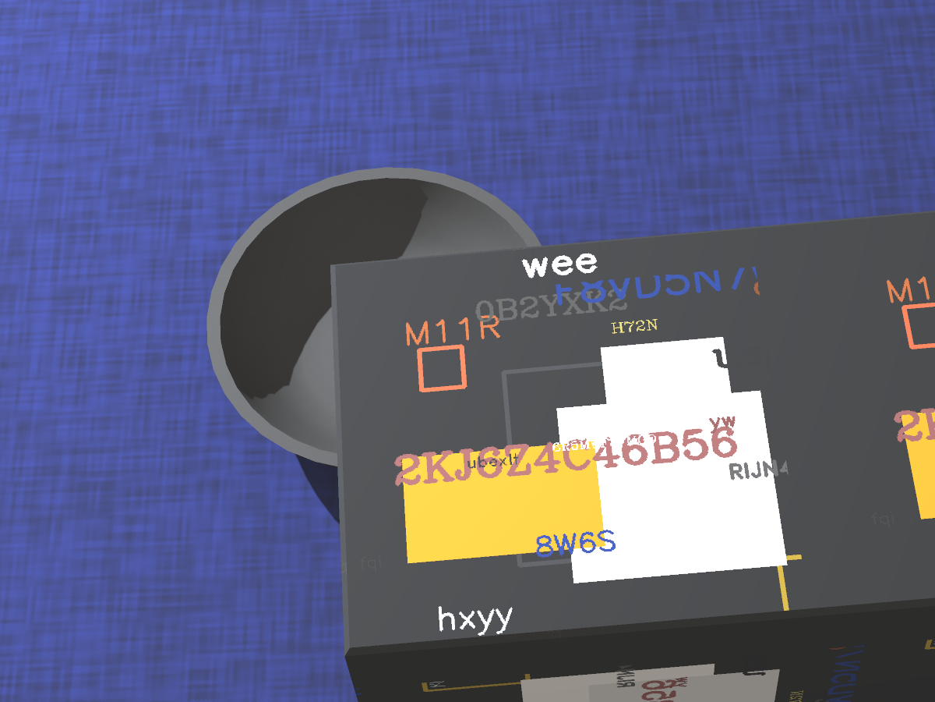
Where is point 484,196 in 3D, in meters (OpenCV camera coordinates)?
(0.004, -0.035, 0.484)

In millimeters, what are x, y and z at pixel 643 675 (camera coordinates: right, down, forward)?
(24, 44, 287)

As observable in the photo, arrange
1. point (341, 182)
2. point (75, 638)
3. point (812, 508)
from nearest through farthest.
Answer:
point (812, 508)
point (75, 638)
point (341, 182)

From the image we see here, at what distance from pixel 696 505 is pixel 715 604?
0.047ft

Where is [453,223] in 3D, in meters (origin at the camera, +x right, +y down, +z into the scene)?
(-0.003, -0.029, 0.490)

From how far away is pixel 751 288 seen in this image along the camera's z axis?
0.299 meters

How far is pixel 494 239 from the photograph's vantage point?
1.591 ft

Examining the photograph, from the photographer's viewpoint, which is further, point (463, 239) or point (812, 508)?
point (463, 239)

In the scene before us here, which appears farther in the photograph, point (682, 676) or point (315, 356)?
point (315, 356)

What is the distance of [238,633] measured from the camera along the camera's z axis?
0.454 m

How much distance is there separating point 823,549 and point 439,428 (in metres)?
0.054

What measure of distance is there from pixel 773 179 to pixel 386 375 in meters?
0.230

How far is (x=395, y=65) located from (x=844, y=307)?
253 mm

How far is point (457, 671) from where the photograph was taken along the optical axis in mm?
282

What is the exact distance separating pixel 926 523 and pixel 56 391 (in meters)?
0.261

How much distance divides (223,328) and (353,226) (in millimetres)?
43

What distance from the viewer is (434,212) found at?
0.491 m

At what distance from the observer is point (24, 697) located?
0.450 m

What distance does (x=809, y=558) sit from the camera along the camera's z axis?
10.91 inches

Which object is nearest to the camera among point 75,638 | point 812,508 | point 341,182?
point 812,508

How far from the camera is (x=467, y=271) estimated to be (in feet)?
0.995

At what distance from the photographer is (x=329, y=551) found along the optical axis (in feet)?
1.518
